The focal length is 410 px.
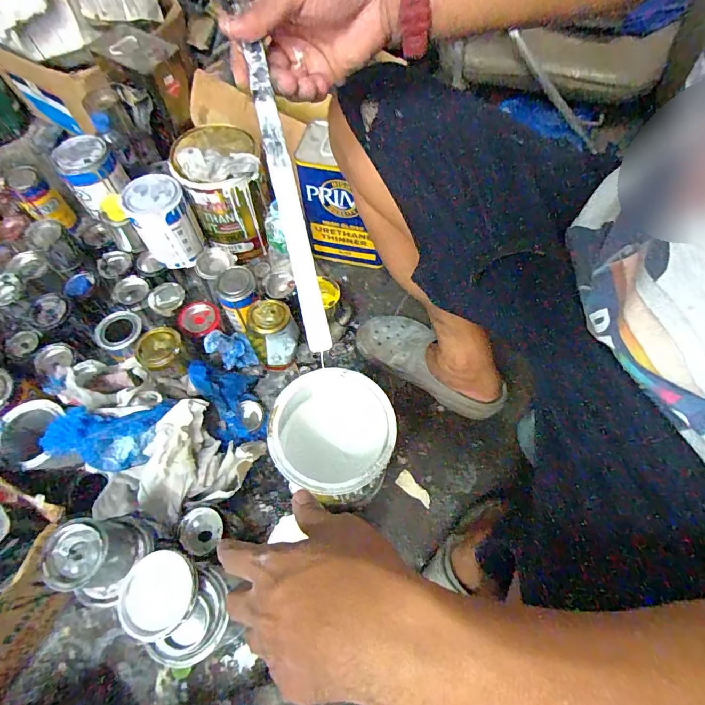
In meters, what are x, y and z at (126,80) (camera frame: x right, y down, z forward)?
(-0.443, -0.535, 0.812)

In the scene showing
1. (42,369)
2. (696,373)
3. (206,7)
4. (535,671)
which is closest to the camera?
(535,671)

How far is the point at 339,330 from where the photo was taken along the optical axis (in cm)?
80.9

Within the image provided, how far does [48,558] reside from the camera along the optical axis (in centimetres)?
46.8

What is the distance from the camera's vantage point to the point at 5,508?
20.48 inches

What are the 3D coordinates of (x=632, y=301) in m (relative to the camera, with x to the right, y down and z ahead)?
(0.188, -0.035, 0.278)

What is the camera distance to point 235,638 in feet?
1.987

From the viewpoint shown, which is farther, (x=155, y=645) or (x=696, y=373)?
(x=155, y=645)

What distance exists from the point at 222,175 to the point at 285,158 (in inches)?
17.76

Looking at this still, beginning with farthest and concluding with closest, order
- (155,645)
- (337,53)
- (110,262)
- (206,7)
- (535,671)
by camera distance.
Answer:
(206,7), (110,262), (155,645), (337,53), (535,671)

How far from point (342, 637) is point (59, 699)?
602 mm

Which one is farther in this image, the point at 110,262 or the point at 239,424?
the point at 110,262

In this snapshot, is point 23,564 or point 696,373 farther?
point 23,564

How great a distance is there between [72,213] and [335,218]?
1.968ft

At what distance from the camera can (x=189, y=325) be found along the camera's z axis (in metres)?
0.746

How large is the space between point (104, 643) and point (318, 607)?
584 millimetres

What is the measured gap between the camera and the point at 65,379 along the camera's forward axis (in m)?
0.602

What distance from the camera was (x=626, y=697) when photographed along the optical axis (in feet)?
0.555

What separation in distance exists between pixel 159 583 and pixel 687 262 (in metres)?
0.613

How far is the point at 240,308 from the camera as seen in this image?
736 mm

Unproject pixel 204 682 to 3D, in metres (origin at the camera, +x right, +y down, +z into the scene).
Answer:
(-0.206, 0.460, 0.576)

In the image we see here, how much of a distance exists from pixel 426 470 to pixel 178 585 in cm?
40.5

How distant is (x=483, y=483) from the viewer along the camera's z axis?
2.250 ft
